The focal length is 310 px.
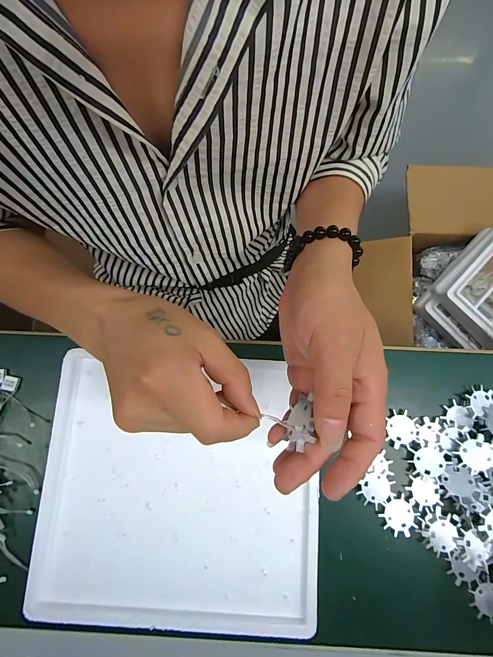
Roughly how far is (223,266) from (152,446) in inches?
8.46

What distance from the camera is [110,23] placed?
0.164 metres

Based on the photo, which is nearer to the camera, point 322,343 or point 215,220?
point 322,343

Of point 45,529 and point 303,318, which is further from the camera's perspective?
point 45,529

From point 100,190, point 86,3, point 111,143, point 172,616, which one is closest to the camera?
point 86,3

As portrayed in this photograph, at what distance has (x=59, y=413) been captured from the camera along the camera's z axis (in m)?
0.322

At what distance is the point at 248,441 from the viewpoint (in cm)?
32.5

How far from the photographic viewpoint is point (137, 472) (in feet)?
1.045

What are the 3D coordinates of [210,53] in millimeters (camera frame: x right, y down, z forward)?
(-20, -149, 168)

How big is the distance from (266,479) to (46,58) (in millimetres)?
355

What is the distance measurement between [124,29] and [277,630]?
465 mm

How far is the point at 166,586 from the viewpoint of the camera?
295mm

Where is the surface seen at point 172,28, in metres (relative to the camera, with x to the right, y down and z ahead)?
(-0.040, -0.163, 0.169)

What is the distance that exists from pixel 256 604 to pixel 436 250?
853 millimetres

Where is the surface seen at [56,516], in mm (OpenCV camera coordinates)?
(-189, 187, 310)

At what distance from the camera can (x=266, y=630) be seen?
0.944 ft

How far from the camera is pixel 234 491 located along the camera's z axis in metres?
0.316

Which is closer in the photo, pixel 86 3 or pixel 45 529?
pixel 86 3

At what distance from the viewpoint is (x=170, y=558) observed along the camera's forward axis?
30.3cm

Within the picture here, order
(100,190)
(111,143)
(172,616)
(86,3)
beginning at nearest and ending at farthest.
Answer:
(86,3)
(111,143)
(100,190)
(172,616)

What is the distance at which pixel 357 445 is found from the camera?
0.627ft

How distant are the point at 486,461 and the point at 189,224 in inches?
14.93

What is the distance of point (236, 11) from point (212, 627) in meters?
0.458
